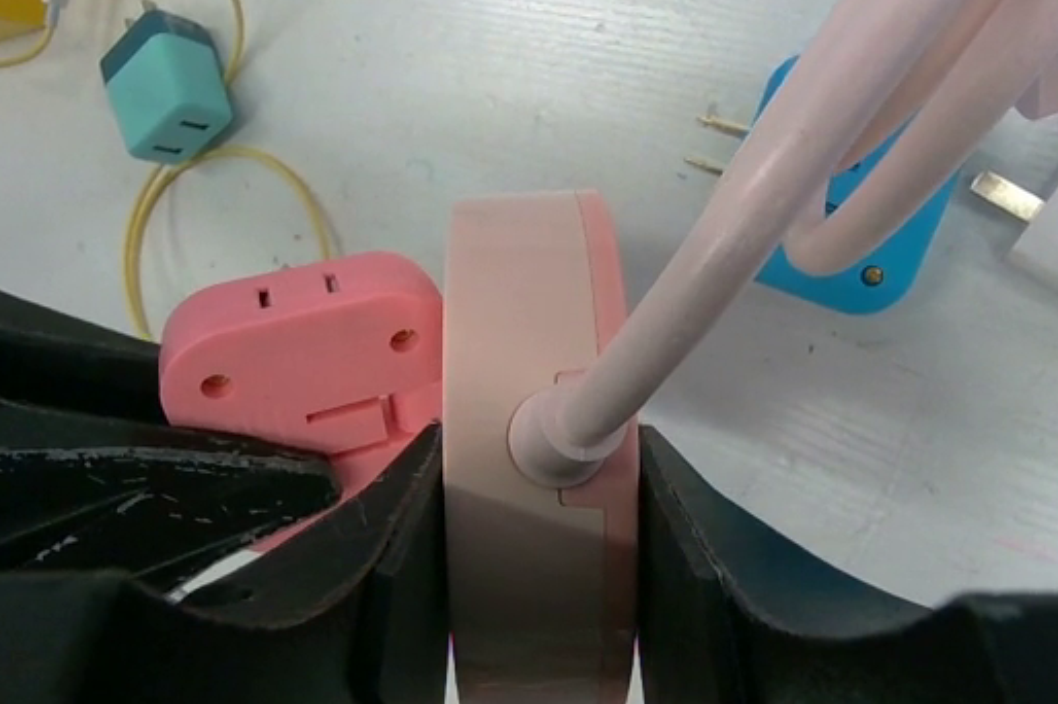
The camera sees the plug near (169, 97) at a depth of 30.1 cm.
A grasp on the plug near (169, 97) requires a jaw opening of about 4.5 cm.
